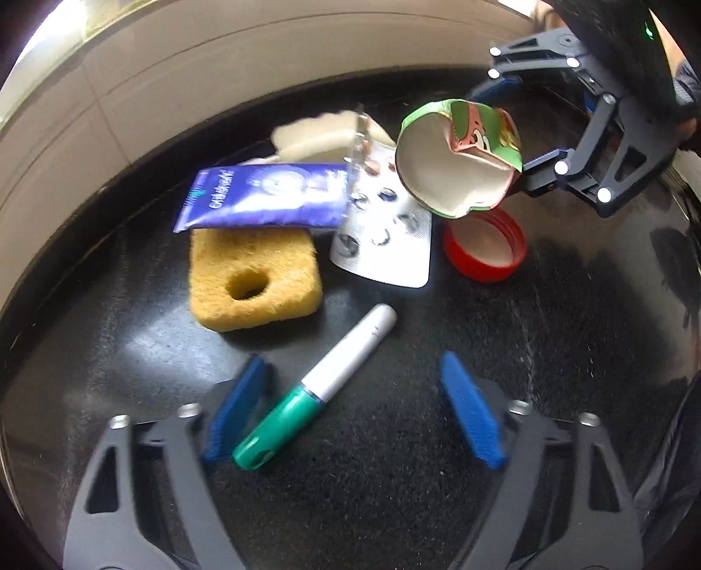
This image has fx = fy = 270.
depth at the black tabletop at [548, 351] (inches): 4.7
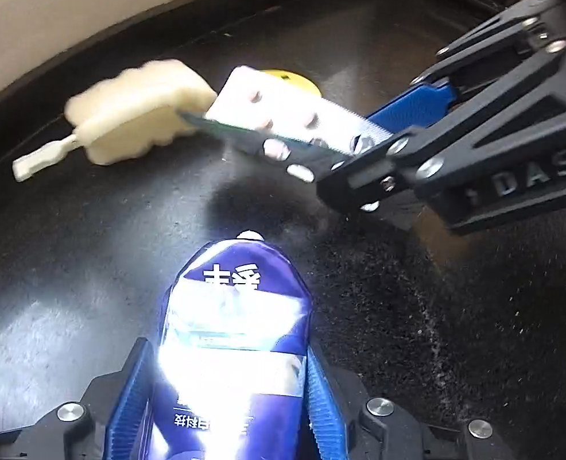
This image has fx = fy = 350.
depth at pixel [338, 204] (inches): 5.7
